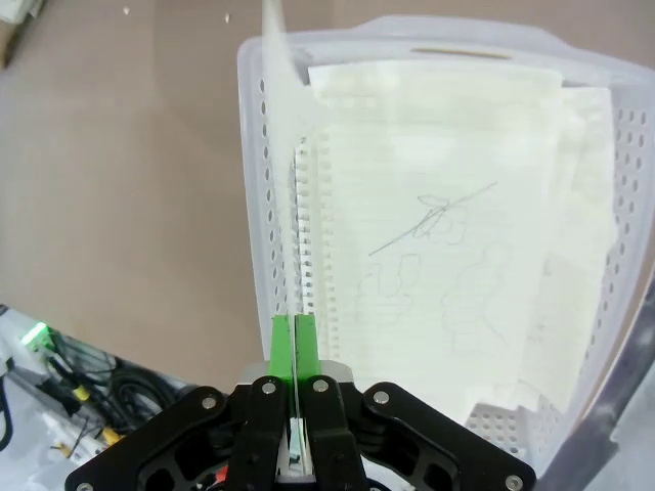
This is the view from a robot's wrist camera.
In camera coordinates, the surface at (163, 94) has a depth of 26 cm.
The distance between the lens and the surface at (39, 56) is 27 cm.
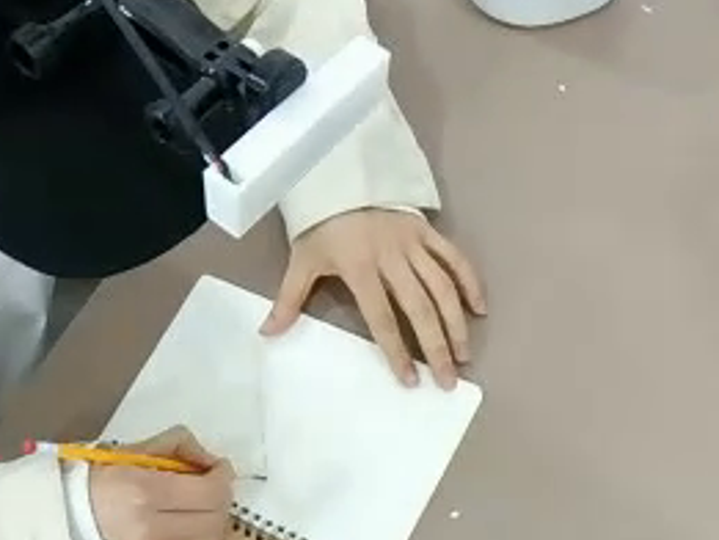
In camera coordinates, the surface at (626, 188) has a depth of 68 cm.
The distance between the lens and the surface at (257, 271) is 68 cm.
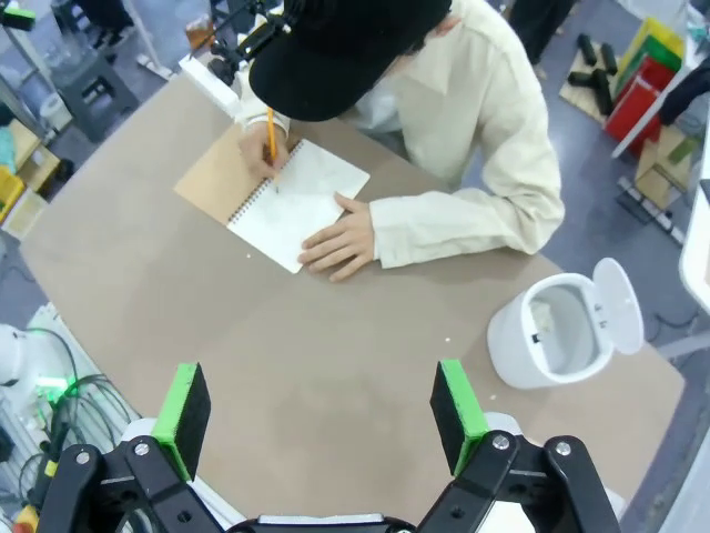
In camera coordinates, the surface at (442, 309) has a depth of 59 cm.
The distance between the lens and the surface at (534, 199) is 56 cm.
